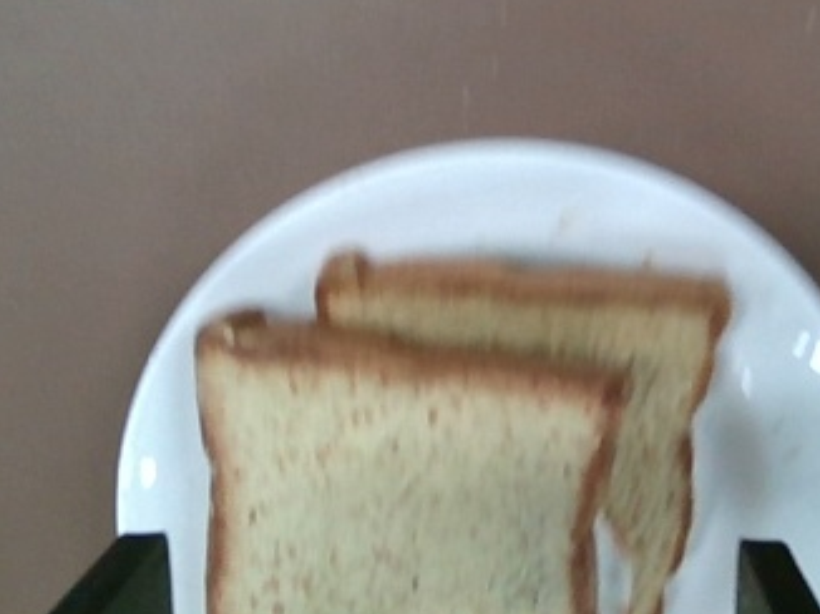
With a tolerance of 0.011 m, is the gripper pointed at the slice located at (406, 489)? (yes/no)
No.
